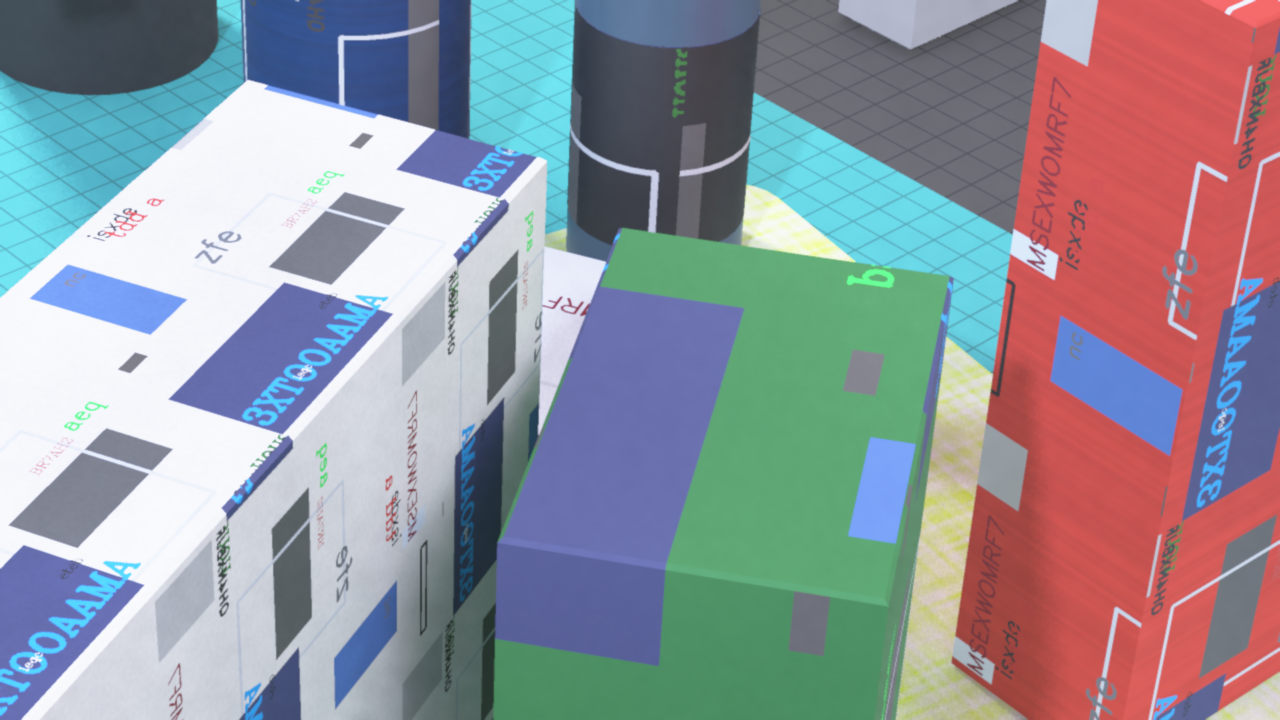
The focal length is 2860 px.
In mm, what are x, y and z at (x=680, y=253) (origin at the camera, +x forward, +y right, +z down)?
(523, 7, -20)

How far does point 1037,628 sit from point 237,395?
0.298 metres

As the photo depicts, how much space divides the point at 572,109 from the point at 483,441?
33.8cm

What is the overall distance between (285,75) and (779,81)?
57.86 inches

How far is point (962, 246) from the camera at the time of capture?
0.860 metres

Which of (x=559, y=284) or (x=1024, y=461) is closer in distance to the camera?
(x=1024, y=461)

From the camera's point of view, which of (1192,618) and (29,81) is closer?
(1192,618)

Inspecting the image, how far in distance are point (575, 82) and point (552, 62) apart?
0.135 meters

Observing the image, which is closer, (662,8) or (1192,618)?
(1192,618)

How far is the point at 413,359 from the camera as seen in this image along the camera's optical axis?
44.8cm

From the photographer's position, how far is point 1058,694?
2.204 feet

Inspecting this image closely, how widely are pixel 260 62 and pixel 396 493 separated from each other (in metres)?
0.378

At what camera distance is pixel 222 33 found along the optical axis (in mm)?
946

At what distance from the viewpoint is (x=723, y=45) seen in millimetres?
784

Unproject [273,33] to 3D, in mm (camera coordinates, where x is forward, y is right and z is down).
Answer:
(802, -103, -92)

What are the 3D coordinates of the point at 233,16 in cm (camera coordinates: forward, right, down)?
(95.6, -13.6, -11.5)

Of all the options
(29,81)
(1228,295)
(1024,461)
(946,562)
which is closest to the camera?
(1228,295)

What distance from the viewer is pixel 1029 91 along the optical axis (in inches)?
88.98

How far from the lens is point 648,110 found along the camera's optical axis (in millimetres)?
791

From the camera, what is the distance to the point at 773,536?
0.457m

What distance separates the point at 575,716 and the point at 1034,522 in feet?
0.697

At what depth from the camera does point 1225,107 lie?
0.567m

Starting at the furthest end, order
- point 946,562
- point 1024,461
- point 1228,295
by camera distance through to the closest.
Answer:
point 946,562
point 1024,461
point 1228,295
